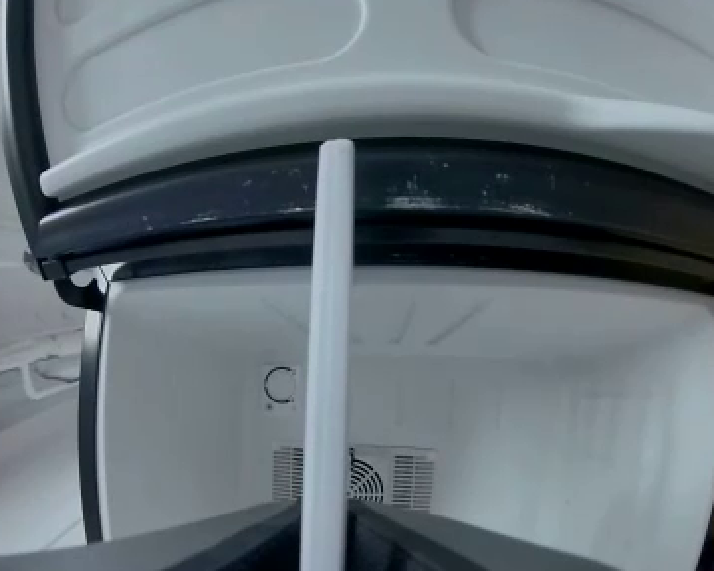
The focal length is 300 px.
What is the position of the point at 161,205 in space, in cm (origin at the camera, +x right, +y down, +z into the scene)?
(-7.8, -3.6, 11.0)

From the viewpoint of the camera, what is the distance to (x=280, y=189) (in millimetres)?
106

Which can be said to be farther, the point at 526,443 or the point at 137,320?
the point at 526,443

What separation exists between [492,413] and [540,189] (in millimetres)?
299

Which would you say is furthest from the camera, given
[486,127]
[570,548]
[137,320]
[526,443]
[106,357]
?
[526,443]

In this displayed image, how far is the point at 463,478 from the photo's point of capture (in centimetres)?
29.3

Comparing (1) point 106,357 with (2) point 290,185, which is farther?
(1) point 106,357

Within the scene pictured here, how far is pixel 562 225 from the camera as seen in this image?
0.10 metres

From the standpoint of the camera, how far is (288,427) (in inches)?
12.74

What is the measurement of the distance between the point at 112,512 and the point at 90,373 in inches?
3.87

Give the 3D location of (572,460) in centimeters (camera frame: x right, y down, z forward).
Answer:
(23.9, 17.4, 25.1)

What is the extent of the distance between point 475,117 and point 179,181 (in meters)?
0.11

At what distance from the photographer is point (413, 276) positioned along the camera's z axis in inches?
5.98

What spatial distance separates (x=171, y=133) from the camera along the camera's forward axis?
99 millimetres

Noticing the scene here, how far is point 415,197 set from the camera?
0.340 feet

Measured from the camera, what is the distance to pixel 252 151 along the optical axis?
0.344ft

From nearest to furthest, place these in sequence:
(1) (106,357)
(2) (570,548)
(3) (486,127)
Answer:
(3) (486,127)
(1) (106,357)
(2) (570,548)

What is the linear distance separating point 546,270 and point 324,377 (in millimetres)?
131

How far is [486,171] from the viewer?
9.9 cm

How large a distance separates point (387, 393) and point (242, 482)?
0.21m

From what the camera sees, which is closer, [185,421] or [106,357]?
[106,357]

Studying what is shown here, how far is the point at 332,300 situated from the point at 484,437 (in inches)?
12.64

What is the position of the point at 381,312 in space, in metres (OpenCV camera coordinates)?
(0.017, 0.017, 0.200)
